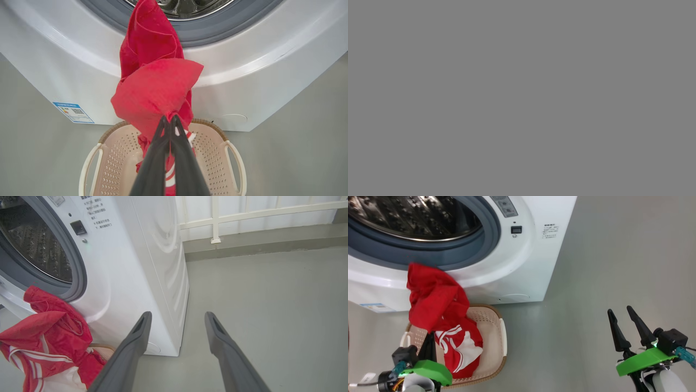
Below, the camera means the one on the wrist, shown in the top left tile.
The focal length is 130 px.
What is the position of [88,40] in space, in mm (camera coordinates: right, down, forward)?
(-128, -82, 195)

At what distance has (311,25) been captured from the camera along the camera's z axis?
0.17m

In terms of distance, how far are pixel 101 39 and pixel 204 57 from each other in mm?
165

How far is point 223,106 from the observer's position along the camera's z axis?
32.3cm

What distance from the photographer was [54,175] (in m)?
0.33

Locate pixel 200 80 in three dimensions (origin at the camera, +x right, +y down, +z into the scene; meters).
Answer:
(0.053, -0.027, 0.258)

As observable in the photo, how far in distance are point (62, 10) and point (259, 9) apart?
252 millimetres

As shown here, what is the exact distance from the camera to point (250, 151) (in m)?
0.40

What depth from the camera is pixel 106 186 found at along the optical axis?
264 mm

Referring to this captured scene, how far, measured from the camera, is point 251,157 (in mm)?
388

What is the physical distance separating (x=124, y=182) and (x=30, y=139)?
12.66 inches

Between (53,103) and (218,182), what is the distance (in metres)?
0.43

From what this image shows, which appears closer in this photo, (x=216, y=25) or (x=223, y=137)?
(x=216, y=25)

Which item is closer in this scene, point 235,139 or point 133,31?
point 133,31

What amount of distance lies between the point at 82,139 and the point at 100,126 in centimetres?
6.0

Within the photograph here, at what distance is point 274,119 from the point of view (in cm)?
47.3

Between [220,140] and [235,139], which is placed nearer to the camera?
[220,140]

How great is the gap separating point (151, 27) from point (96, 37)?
99 mm

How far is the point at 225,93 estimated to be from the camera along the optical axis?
0.912ft

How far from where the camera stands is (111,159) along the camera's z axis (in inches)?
11.45

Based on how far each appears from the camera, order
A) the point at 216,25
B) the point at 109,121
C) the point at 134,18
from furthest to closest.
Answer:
the point at 109,121 > the point at 216,25 > the point at 134,18

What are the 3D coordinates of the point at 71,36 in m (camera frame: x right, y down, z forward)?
(-0.150, -0.086, 0.189)

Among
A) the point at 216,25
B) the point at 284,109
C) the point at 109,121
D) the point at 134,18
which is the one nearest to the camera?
the point at 134,18
